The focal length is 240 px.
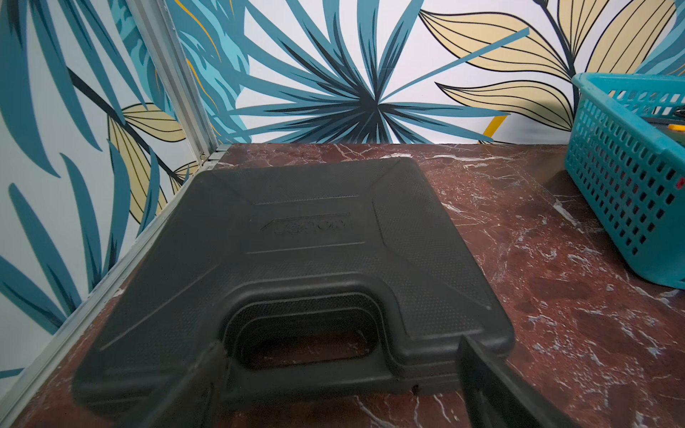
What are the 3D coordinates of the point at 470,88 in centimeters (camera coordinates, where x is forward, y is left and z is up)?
(38.2, -20.5, 18.7)

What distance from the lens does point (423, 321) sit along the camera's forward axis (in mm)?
129

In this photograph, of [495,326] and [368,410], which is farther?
[368,410]

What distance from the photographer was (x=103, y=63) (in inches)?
11.31

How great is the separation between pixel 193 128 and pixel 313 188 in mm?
330

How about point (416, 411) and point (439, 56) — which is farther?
point (439, 56)

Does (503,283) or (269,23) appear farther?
(269,23)

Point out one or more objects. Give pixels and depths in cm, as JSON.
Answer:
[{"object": "black case", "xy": [315, 229], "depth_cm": 18.0}]

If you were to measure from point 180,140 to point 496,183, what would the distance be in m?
0.506

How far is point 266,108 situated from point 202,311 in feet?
1.199

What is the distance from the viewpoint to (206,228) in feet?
0.605

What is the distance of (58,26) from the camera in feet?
0.799

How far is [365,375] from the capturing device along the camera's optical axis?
132mm

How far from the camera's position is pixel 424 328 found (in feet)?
0.416

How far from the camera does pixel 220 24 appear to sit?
350 millimetres

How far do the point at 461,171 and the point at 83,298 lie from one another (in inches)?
19.38

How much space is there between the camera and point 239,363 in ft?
0.454

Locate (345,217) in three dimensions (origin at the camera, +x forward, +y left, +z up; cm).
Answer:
(18.9, -0.3, -0.3)
